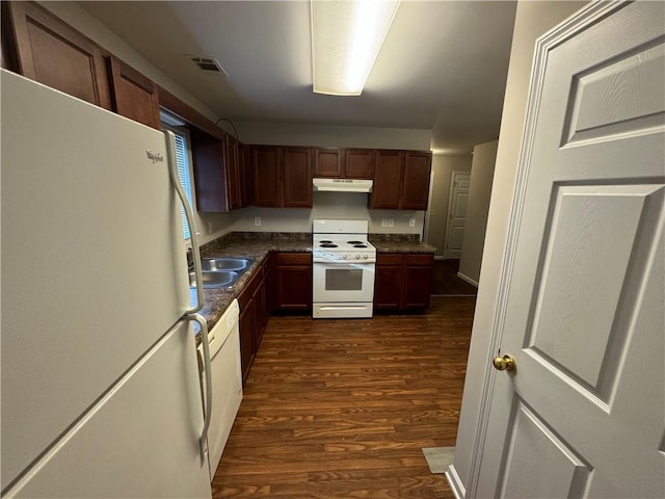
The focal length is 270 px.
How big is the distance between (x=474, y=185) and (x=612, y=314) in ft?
16.1

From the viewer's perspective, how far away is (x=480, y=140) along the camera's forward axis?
14.3ft

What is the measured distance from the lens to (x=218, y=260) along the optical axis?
105 inches

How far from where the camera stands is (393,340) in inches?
116

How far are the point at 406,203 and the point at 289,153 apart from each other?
5.49 ft

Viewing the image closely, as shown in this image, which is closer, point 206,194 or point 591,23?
point 591,23

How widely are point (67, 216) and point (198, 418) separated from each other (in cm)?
91

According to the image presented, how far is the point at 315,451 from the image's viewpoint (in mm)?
1652

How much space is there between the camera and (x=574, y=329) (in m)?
0.74

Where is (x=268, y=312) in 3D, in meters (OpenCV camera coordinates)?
(-0.77, 0.76, 3.22)

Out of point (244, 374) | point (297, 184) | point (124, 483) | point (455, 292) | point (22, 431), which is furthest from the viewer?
point (455, 292)

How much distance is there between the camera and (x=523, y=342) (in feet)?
3.04

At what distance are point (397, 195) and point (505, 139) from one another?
2516mm

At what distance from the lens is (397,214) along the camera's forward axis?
391 centimetres

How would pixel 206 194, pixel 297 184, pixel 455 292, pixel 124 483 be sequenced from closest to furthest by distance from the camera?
pixel 124 483 < pixel 206 194 < pixel 297 184 < pixel 455 292

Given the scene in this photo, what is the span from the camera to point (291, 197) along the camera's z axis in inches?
137

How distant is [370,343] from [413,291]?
0.98 metres

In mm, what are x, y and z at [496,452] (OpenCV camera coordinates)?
(660, 819, 1073)

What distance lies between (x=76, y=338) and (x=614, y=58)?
4.36ft

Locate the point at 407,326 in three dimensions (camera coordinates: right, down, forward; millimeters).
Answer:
(923, 948, 3262)

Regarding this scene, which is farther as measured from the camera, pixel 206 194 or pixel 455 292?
pixel 455 292

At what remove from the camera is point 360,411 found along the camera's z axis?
1.97 metres
